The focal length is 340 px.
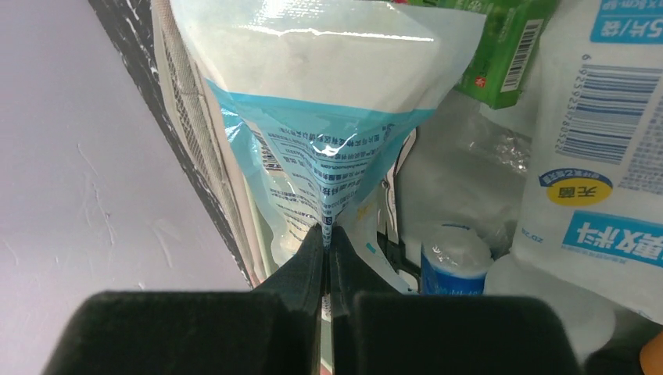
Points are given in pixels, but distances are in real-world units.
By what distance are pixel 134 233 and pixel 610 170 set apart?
58.8 centimetres

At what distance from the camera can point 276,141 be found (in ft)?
0.374

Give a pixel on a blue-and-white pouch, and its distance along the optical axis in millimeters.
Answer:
[328,117], 101 millimeters

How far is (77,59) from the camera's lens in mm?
502

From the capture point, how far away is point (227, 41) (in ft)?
0.327

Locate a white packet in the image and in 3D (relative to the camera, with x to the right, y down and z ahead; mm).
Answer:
(602, 156), at (78, -10, 97)

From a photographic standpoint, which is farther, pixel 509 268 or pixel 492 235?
pixel 492 235

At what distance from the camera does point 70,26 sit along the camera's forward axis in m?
0.500

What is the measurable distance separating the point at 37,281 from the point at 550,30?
61.4cm

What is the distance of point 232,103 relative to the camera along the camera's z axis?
111 millimetres

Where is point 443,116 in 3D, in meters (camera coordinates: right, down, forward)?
(0.052, -0.035, 0.158)

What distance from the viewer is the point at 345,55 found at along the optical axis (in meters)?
0.093

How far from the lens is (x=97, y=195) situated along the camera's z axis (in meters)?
0.505

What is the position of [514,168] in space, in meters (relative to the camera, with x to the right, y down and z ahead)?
(0.078, -0.010, 0.143)

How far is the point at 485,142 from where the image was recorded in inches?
5.80

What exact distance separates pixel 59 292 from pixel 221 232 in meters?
0.232

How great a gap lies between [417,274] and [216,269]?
0.458m

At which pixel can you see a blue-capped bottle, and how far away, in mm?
(456, 258), 158 mm

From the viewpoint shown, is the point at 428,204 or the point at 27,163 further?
the point at 27,163

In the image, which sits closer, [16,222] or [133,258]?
[16,222]

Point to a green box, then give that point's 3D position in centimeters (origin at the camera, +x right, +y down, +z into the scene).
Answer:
[508, 48], at (5.5, -4.4, 10.4)
